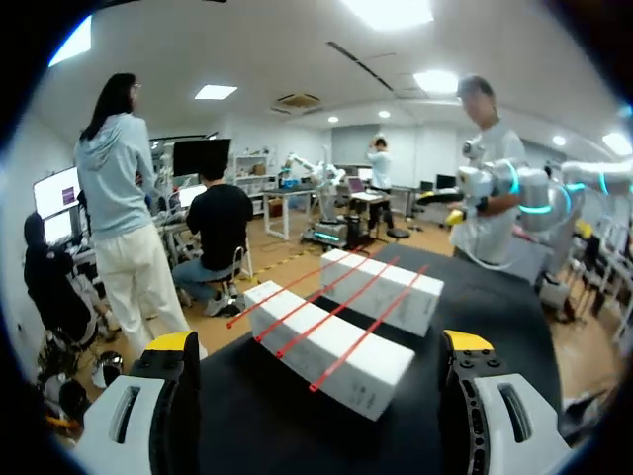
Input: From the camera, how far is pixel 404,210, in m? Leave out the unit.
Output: 4.88
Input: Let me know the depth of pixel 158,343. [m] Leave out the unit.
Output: 0.07
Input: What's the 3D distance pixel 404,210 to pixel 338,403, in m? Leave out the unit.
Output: 5.18
